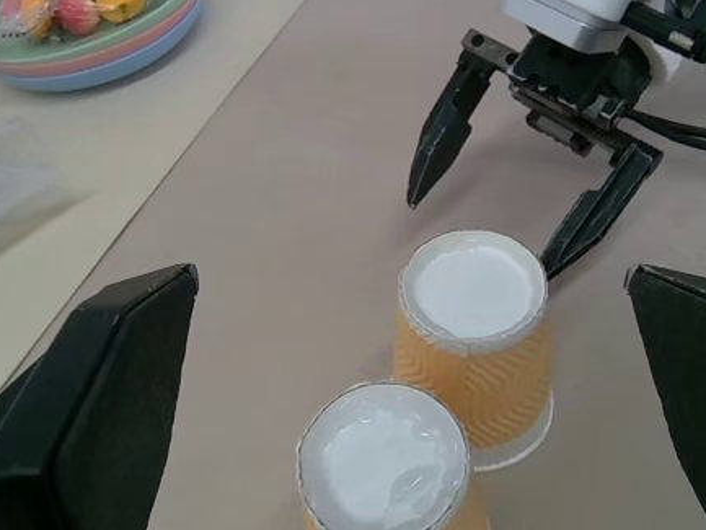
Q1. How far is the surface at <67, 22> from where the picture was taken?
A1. 19.3 in or so.

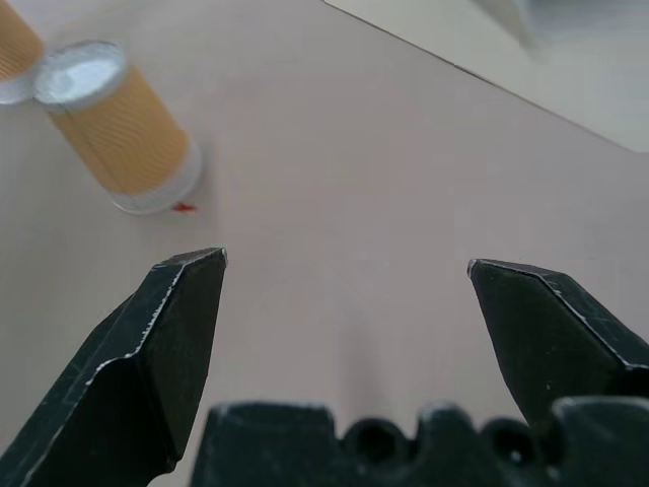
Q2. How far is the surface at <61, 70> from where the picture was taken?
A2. 8.6 in or so.

